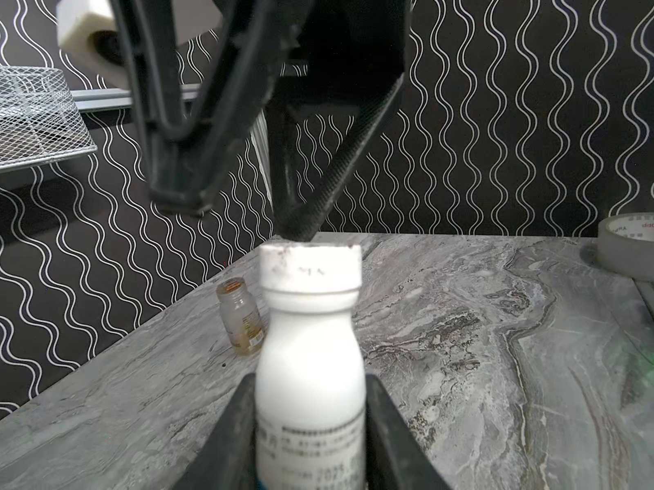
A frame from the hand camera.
range to pixel (630, 348) ... 28.6cm
range to pixel (394, 473) ... 6.5cm
range to pixel (556, 61) ... 41.4cm
range to pixel (537, 198) ... 51.3cm
range to pixel (39, 386) ... 44.1cm
range to pixel (471, 407) ... 26.9cm
